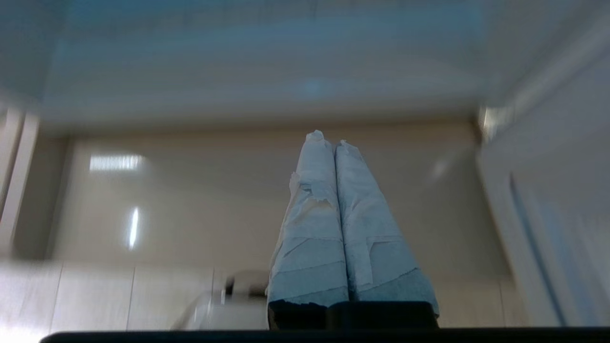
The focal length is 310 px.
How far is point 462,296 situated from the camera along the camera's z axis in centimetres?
21.4

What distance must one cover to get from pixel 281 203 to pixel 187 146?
98 mm

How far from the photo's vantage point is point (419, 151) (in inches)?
9.21

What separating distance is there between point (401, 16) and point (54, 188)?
1.037 ft

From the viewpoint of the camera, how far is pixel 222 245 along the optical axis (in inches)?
9.70

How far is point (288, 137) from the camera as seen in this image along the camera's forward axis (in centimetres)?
25.3

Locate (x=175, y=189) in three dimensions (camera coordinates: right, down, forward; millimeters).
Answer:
(-110, 14, 262)

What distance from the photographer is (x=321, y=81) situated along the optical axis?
0.206 meters

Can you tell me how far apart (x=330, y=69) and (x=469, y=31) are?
0.089 m

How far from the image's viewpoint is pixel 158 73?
226mm

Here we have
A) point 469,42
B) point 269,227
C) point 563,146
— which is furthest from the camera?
point 269,227

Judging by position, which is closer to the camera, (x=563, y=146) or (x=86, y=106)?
(x=563, y=146)

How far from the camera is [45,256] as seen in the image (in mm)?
267

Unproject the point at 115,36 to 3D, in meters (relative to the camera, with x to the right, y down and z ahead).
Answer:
(-0.148, -0.106, 0.239)

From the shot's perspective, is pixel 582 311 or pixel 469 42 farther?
pixel 469 42

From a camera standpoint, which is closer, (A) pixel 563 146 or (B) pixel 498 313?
(A) pixel 563 146

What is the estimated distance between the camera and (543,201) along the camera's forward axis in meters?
0.155

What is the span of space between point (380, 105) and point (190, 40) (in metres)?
0.145

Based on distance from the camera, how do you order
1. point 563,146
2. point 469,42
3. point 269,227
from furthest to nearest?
point 269,227 > point 469,42 > point 563,146

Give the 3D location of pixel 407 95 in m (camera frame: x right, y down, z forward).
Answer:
(0.067, -0.052, 0.206)

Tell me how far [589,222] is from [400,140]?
0.122 m

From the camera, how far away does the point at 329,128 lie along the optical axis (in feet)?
0.821
